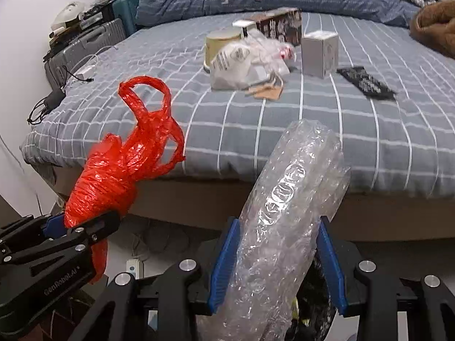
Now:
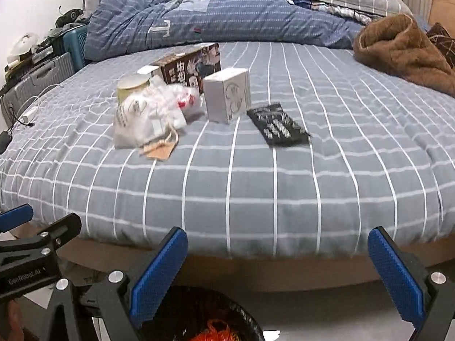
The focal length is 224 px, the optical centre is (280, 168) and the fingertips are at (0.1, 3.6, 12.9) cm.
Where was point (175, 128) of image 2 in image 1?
[280, 74]
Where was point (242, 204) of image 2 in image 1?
[353, 139]
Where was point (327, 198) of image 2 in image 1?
[415, 143]
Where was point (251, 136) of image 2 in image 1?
[348, 89]
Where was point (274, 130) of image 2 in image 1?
[367, 86]
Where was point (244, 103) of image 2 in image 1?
[334, 63]
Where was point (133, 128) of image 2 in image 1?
[235, 72]
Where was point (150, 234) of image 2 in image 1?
[261, 165]
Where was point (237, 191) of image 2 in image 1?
[347, 128]
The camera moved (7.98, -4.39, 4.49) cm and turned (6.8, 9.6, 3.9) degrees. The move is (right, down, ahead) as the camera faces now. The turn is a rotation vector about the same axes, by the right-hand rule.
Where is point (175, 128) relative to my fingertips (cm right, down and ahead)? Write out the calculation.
Match in image 1: (280, 74)
Lens distortion: too large to triangulate
Depth ≈ 27.6 cm
Right of the camera ≈ -14.2 cm
Down from the camera ≈ -5.5 cm
From the fingertips = (right, down, depth) - fingertips = (-14.2, -5.5, 27.6) - (0.1, 3.6, 12.9) = (-14.3, -9.1, 14.7) cm
Between the fingers? no
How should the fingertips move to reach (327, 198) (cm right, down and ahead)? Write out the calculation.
Match in image 1: (415, 143)
Lens distortion: too large to triangulate
Depth ≈ 24.0 cm
Right of the camera = (x - centre x) × depth / focal length = (327 - 280) × 24.0 / 224 = 5.0 cm
Down from the camera = (y - centre y) × depth / focal length = (198 - 168) × 24.0 / 224 = 3.2 cm
From the fingertips = (right, down, depth) - fingertips = (5.0, 3.2, 24.0) - (0.1, 3.6, 12.9) = (4.9, -0.4, 11.1) cm
Between the fingers? no
